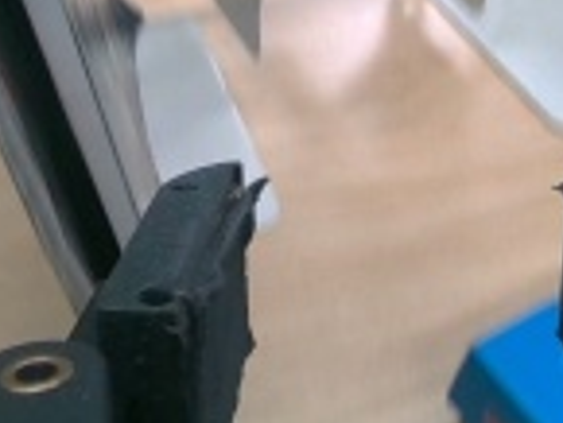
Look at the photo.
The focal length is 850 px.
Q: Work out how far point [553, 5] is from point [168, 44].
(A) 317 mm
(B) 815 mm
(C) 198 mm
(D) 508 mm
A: C
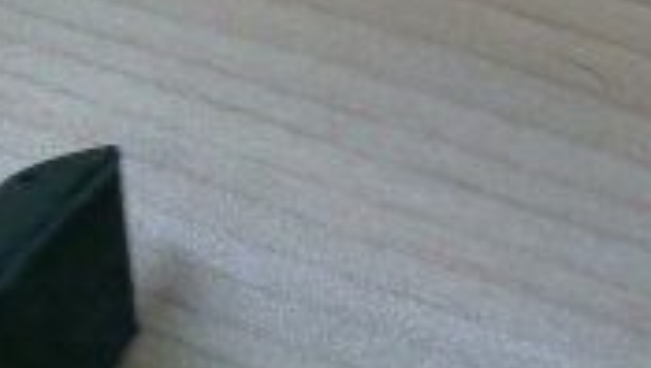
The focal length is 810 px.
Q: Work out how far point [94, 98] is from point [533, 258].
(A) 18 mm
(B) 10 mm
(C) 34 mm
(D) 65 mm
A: D
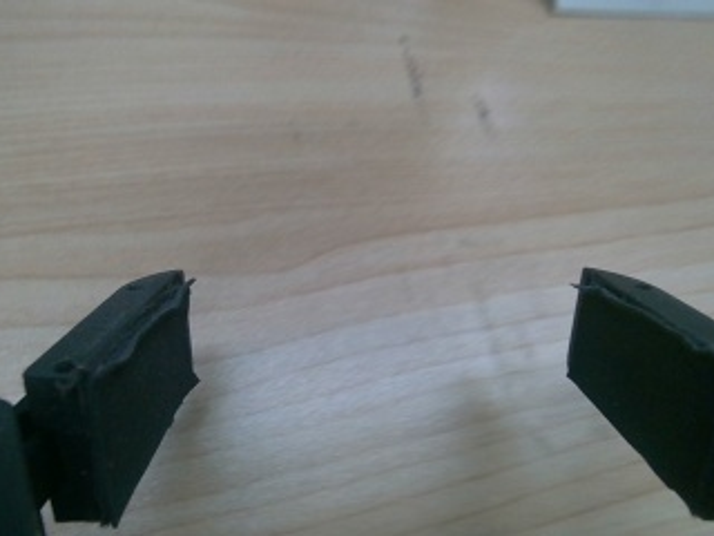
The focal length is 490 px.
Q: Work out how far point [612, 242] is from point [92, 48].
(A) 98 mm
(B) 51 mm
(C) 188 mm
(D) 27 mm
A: C
